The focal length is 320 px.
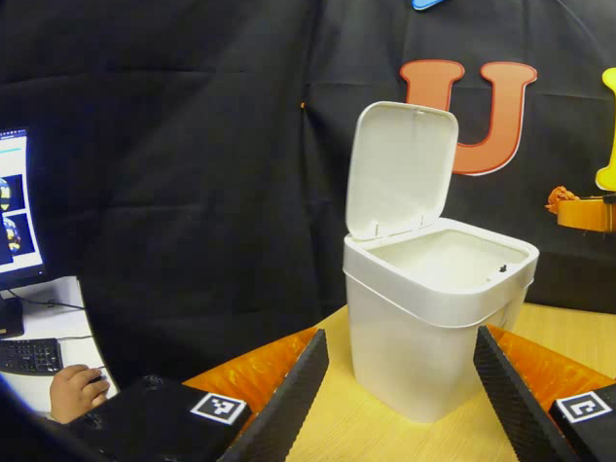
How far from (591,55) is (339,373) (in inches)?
33.85

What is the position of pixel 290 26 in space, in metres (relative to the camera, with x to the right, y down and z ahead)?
(-0.097, -0.597, 0.666)

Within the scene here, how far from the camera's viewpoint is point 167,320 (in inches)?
29.87

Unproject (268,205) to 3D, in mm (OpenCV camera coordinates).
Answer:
(-107, -72, 814)

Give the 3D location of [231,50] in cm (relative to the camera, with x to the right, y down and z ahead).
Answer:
(-22.6, -47.2, 62.5)

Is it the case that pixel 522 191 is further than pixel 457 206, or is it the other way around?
pixel 457 206

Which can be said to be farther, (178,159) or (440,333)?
(178,159)

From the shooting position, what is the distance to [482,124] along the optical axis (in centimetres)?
54.1

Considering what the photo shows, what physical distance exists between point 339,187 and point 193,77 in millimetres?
487

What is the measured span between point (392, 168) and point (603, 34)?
1.954 ft

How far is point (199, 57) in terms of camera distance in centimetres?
59.7

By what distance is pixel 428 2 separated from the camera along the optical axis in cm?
53.6

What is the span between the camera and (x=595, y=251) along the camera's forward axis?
0.436m

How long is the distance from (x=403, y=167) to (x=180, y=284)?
64.6cm

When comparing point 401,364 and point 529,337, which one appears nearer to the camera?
point 401,364

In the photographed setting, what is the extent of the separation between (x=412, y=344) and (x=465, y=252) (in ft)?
0.705

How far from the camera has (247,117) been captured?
71.4 cm

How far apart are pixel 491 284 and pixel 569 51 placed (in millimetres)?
599

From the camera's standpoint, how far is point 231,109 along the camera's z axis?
2.256ft

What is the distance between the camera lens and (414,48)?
23.57 inches

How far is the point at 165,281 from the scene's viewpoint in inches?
28.98
